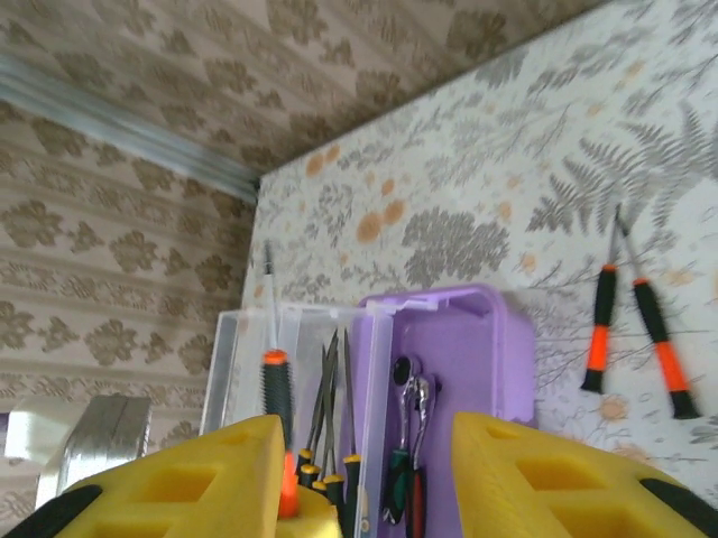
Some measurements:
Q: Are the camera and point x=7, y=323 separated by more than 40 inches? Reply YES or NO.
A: NO
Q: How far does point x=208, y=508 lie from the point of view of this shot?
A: Around 58 millimeters
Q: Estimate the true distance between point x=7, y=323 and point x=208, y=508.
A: Around 664 millimeters
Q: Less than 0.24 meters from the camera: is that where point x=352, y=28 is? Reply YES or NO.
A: NO
